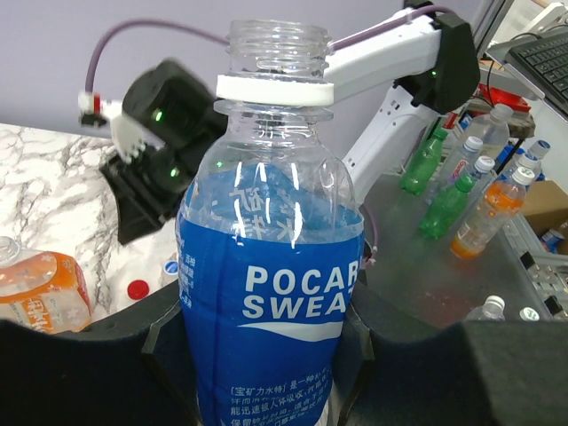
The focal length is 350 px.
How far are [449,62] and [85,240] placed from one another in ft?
2.037

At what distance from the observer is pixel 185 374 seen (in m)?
0.090

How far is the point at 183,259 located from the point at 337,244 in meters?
0.039

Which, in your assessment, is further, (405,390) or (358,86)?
(358,86)

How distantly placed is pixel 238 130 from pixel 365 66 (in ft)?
1.120

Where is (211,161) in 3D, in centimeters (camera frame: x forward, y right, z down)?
(9.2, -2.0, -1.5)

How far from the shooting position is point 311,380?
0.318 ft

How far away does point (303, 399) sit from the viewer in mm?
99

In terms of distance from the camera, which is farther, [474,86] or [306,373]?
[474,86]

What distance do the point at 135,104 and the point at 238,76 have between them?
292mm

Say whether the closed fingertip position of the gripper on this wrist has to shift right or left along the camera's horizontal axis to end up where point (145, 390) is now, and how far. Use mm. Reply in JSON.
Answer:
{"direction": "left", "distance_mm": 20}

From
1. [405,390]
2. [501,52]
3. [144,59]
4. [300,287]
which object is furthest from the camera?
[144,59]

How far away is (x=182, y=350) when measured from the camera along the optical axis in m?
0.088

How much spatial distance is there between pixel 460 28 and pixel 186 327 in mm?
423

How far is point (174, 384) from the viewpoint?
81 mm

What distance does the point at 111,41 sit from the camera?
690 mm

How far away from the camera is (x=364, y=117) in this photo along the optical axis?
0.828 metres

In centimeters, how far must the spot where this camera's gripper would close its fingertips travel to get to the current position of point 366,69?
31.6

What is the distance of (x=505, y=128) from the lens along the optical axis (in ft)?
2.503

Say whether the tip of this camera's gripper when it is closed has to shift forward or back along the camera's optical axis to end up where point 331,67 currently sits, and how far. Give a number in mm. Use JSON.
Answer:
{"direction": "forward", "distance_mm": 224}

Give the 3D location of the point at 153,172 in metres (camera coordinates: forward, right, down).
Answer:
(0.406, -0.157, -0.052)

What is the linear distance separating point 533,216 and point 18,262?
1400 millimetres

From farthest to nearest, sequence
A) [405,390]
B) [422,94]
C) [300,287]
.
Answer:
[422,94] > [300,287] > [405,390]

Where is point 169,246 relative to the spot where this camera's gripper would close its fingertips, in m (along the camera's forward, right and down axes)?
(0.482, -0.207, 0.034)

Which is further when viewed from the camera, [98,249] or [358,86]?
[98,249]

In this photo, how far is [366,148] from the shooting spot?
1.677 ft

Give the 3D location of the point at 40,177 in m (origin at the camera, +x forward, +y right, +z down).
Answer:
(0.684, -0.490, -0.080)
